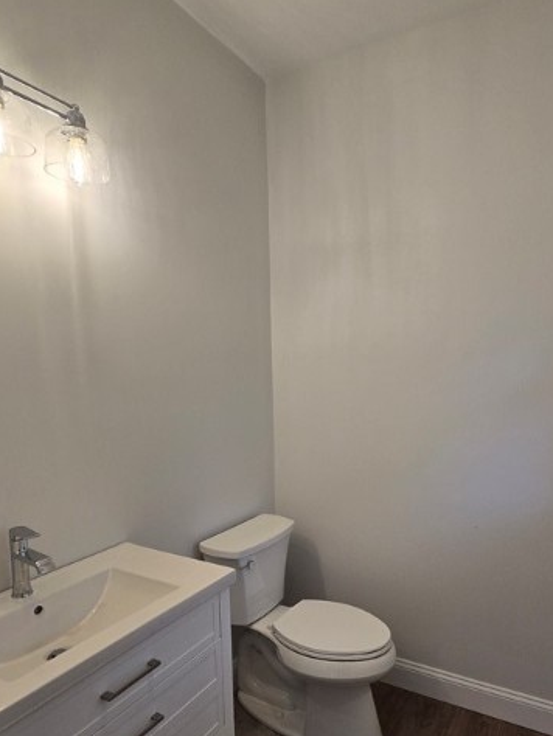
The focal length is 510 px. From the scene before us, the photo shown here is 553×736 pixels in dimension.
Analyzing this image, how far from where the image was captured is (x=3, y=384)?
53.4 inches

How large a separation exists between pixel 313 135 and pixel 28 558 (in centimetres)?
185

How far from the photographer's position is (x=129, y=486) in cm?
165

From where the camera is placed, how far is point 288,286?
7.50 ft

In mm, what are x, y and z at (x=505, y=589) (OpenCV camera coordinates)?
(878, 849, 1780)

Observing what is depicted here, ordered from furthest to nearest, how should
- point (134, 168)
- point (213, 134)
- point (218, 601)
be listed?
point (213, 134), point (134, 168), point (218, 601)

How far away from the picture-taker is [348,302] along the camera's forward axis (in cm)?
213

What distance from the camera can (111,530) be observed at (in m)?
1.59

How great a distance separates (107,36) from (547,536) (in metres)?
2.14

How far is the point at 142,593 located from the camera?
136 cm

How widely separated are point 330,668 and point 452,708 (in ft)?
2.32

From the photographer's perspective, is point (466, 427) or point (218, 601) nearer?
point (218, 601)

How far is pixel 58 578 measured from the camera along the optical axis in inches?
54.6

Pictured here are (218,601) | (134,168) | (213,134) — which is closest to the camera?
(218,601)

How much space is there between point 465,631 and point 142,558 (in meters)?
1.31

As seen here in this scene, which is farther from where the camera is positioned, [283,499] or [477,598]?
[283,499]

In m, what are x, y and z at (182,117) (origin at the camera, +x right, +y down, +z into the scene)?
(-0.31, -0.85, 1.91)

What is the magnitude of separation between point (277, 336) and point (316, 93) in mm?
976

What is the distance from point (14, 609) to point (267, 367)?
1373 mm

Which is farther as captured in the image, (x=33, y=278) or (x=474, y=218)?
(x=474, y=218)

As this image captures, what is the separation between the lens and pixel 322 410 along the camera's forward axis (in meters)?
2.21

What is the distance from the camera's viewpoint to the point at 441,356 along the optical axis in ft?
6.27

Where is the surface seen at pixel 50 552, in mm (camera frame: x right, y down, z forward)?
(-624, 522, 1419)
